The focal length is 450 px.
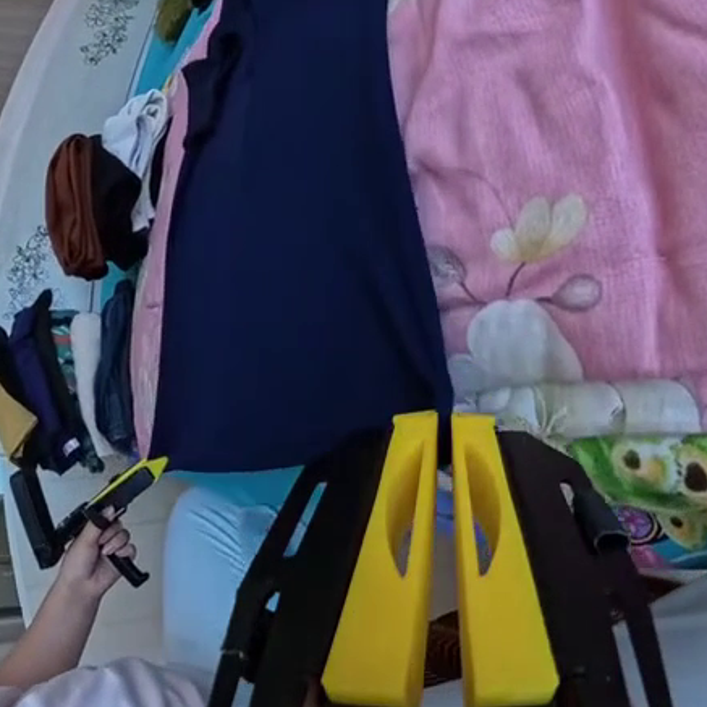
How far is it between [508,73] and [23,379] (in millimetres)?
881

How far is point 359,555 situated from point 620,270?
4.49 inches

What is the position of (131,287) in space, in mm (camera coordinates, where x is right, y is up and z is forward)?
(-425, 133, 829)

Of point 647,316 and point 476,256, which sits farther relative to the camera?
point 476,256

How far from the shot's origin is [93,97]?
121.3 cm

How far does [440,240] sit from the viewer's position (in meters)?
0.187

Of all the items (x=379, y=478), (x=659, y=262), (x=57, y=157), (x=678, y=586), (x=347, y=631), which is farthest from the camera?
(x=57, y=157)

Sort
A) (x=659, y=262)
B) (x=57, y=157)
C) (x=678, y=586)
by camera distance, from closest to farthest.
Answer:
1. (x=659, y=262)
2. (x=678, y=586)
3. (x=57, y=157)

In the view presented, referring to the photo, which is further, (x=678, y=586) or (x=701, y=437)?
(x=678, y=586)

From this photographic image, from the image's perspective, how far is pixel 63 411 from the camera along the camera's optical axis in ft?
2.397

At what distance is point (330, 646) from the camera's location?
6.1cm

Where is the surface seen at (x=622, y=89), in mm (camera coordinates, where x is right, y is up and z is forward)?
(85, 92, 122)

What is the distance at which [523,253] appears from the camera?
0.501 feet

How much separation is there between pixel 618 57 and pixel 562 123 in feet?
0.106

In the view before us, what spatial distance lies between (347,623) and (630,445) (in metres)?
0.120

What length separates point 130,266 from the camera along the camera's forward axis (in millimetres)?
765

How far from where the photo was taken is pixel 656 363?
0.388 ft

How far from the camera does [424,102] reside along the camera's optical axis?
202mm

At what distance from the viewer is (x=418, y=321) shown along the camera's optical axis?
190 millimetres

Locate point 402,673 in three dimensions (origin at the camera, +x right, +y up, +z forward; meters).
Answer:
(0.006, -0.046, 0.055)

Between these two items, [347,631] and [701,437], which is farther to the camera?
[701,437]

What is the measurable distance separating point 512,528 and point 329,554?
0.034 m

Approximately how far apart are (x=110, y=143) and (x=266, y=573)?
0.834m
